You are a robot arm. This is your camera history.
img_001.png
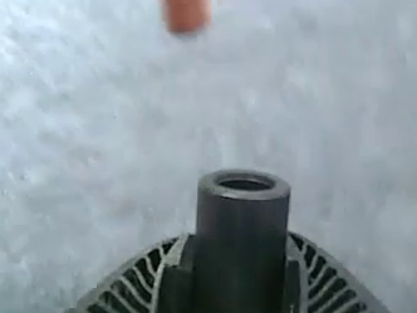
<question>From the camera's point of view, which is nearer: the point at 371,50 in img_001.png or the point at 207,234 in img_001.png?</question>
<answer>It looks like the point at 207,234 in img_001.png is nearer.</answer>
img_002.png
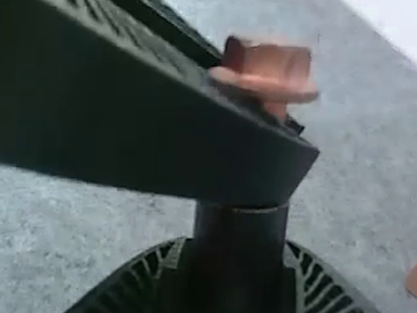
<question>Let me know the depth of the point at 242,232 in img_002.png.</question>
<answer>114 mm from the camera.</answer>
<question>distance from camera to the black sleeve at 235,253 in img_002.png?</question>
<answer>I'd estimate 116 mm.</answer>
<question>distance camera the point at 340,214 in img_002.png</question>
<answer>376 mm.</answer>
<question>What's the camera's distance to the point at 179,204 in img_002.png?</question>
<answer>Roughly 348 mm.</answer>
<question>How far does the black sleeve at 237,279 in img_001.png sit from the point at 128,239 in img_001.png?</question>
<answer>About 173 mm.</answer>
